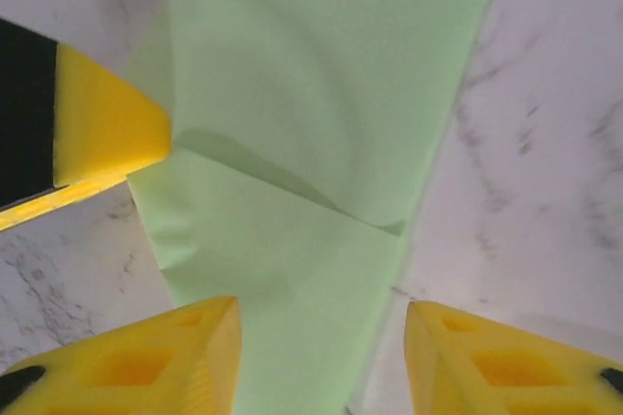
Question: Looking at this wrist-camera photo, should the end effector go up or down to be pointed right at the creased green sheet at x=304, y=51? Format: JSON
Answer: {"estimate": "up"}

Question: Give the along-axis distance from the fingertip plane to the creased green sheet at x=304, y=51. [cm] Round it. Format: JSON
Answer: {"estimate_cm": 8}

